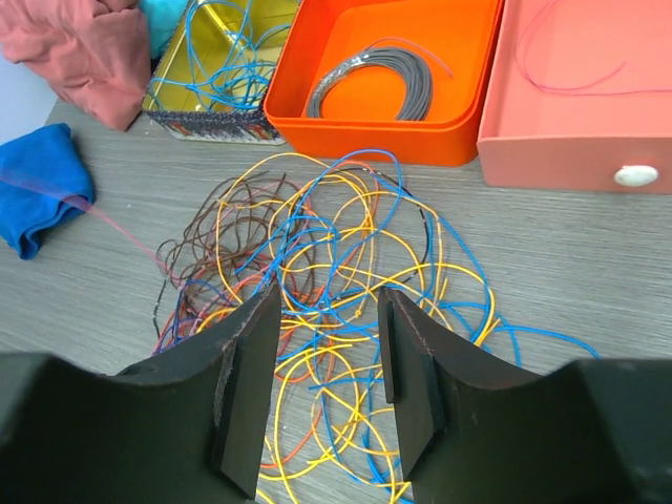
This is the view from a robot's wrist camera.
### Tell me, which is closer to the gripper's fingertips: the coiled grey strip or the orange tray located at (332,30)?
The coiled grey strip.

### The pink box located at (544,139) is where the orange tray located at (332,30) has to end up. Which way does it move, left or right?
Right.

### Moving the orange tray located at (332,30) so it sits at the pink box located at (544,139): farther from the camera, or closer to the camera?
Closer.

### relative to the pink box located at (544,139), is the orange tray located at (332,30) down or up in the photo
Up.

